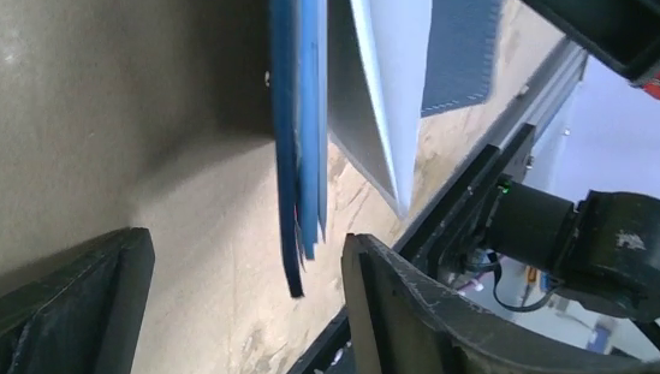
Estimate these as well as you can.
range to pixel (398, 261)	120 millimeters.
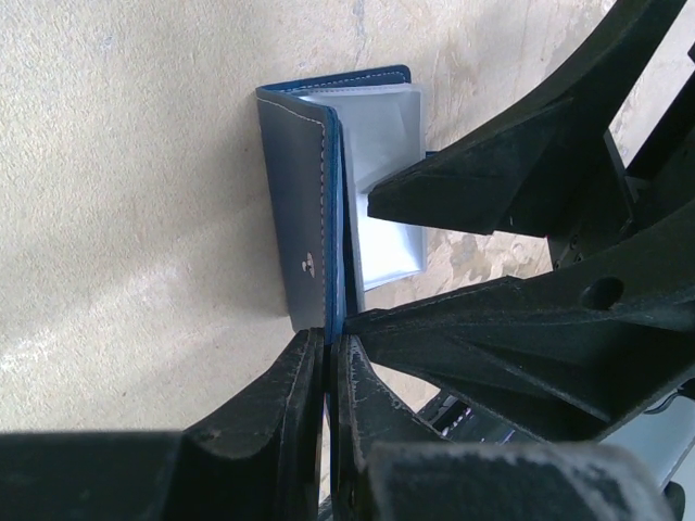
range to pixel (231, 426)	74 millimeters.
